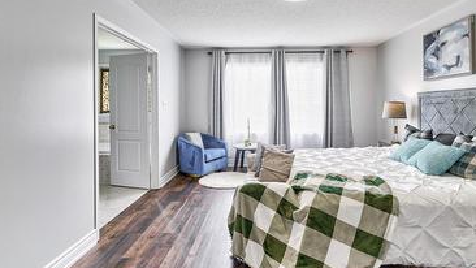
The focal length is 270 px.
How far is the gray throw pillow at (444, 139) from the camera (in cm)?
309.8
